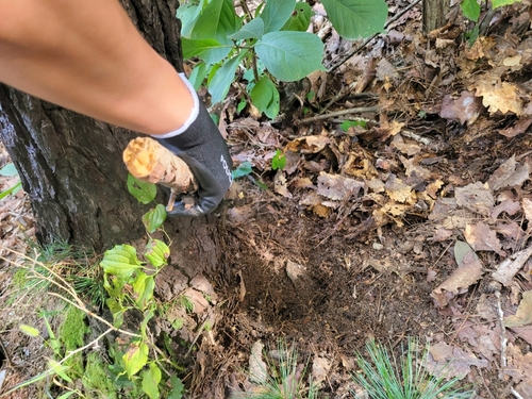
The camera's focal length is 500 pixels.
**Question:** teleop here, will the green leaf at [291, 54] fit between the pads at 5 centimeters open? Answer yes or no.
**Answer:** No

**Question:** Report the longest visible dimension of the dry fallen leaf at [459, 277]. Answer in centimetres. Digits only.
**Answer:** 9.6

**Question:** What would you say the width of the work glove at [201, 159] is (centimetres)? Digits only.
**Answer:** 8.7

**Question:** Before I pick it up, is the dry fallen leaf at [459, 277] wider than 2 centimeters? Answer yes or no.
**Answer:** Yes

